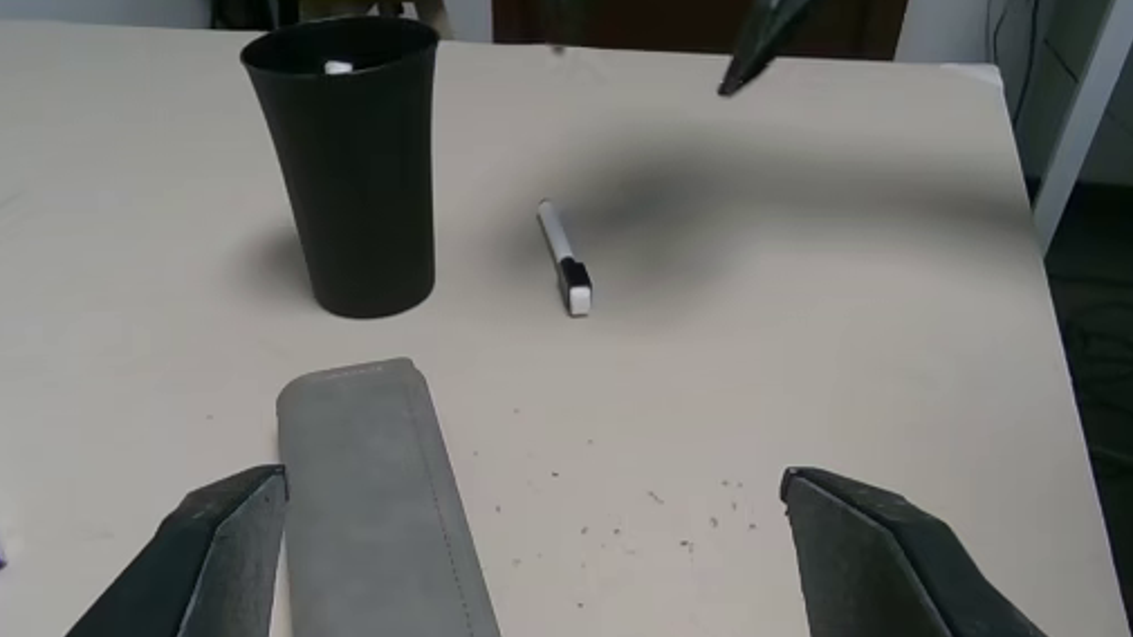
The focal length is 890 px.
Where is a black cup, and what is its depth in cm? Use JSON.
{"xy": [342, 84], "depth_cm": 33.0}
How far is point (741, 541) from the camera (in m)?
0.289
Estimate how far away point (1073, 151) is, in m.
1.323
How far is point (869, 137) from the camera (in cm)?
52.5
